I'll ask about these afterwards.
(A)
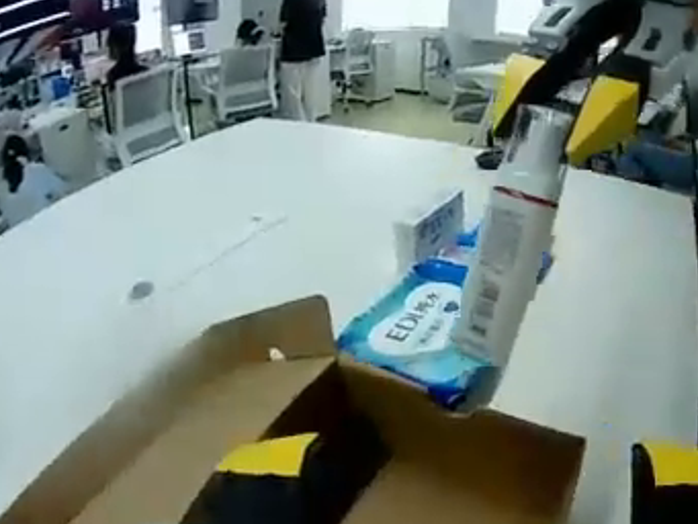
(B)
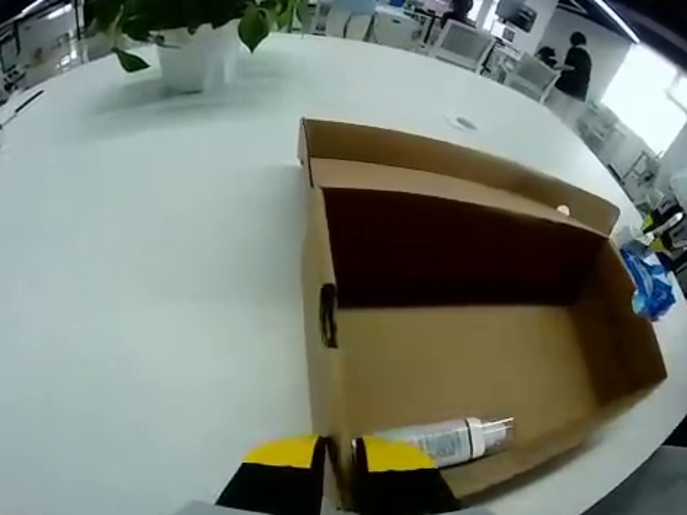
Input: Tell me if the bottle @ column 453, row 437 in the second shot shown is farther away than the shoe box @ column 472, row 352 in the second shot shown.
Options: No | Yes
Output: No
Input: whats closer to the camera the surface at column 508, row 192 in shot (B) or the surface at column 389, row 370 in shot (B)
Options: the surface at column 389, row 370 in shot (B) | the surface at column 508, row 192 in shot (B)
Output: the surface at column 389, row 370 in shot (B)
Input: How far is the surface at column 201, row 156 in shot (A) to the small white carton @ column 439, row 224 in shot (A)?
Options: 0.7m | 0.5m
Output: 0.7m
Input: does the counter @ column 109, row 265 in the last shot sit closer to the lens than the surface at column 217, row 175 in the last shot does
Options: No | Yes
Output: Yes
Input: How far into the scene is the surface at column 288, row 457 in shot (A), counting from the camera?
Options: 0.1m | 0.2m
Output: 0.1m
